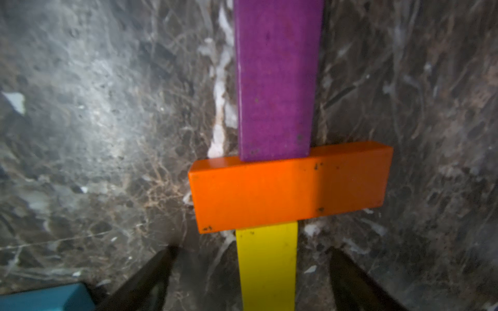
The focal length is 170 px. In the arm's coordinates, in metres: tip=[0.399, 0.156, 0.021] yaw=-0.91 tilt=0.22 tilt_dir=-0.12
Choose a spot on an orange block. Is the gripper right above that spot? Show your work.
Orange block: at (291, 185)
Where the gripper would land: (247, 259)
Error right in the picture ≈ 0.017 m
Error up in the picture ≈ 0.044 m
Picture right, in the arm's axes = (cos(yaw), sin(yaw)) = (cos(-0.91), sin(-0.91)) = (0.614, -0.790)
Picture up, in the arm's axes = (-sin(yaw), cos(yaw)) = (0.790, 0.614)
Move = error right × picture right + error up × picture up = 0.017 × (0.614, -0.790) + 0.044 × (0.790, 0.614) = (0.045, 0.014) m
Target = tip + move = (0.399, 0.156) + (0.045, 0.014) = (0.444, 0.170) m
Length of the move = √(0.045² + 0.014²) = 0.047 m
Lined up (within 0.02 m)? 0.047 ≥ 0.02, so no
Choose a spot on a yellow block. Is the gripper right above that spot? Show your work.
Yellow block: at (266, 266)
Where the gripper would land: (247, 259)
Error right in the picture ≈ 0.009 m
Error up in the picture ≈ 0.002 m
Picture right, in the arm's axes = (cos(yaw), sin(yaw)) = (cos(-0.91), sin(-0.91)) = (0.614, -0.790)
Picture up, in the arm's axes = (-sin(yaw), cos(yaw)) = (0.790, 0.614)
Move = error right × picture right + error up × picture up = 0.009 × (0.614, -0.790) + 0.002 × (0.790, 0.614) = (0.007, -0.006) m
Target = tip + move = (0.399, 0.156) + (0.007, -0.006) = (0.406, 0.150) m
Length of the move = √(0.007² + (-0.006)²) = 0.009 m
Lined up (within 0.02 m)? 0.009 < 0.02, so yes
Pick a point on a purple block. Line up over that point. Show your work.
Purple block: at (275, 80)
Where the gripper would land: (247, 259)
Error right in the picture ≈ 0.007 m
Error up in the picture ≈ 0.083 m
Picture right, in the arm's axes = (cos(yaw), sin(yaw)) = (cos(-0.91), sin(-0.91)) = (0.614, -0.790)
Picture up, in the arm's axes = (-sin(yaw), cos(yaw)) = (0.790, 0.614)
Move = error right × picture right + error up × picture up = 0.007 × (0.614, -0.790) + 0.083 × (0.790, 0.614) = (0.070, 0.045) m
Target = tip + move = (0.399, 0.156) + (0.070, 0.045) = (0.469, 0.201) m
Length of the move = √(0.070² + 0.045²) = 0.083 m
Lined up to begin with (within 0.02 m)? 0.083 ≥ 0.02, so no
